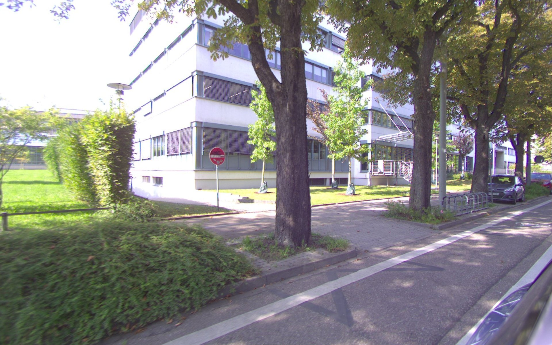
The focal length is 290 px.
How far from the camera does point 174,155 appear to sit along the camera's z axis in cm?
2002

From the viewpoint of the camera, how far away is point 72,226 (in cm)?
671

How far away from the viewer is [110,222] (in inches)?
286

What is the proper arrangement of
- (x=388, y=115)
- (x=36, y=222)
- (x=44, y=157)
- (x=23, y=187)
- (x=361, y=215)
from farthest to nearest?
(x=388, y=115) > (x=44, y=157) > (x=23, y=187) > (x=361, y=215) > (x=36, y=222)

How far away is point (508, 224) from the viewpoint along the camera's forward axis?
8.22 m

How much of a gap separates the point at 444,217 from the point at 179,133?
15723 mm

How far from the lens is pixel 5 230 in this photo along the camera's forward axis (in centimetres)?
612

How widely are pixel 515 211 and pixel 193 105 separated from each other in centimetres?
1652

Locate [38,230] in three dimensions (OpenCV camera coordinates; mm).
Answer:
(-5199, 1311, 6356)

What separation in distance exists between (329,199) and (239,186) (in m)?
7.63

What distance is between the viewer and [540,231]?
23.6ft

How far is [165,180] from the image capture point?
21157mm

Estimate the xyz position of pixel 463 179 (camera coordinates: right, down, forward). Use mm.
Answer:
(21144, 1133, 31623)

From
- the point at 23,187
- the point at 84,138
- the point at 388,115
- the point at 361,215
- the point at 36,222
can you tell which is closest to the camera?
the point at 36,222

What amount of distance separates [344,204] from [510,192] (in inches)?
362

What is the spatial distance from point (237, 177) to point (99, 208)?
11.9 m

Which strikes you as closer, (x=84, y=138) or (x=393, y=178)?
(x=84, y=138)

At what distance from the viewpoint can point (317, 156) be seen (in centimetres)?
2419

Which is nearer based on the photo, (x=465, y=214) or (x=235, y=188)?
(x=465, y=214)

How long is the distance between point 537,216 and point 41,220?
49.3 feet

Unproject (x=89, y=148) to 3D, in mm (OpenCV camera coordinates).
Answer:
(-5286, -569, 8263)

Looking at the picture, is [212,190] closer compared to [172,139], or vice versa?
[212,190]

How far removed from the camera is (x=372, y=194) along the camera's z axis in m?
16.6
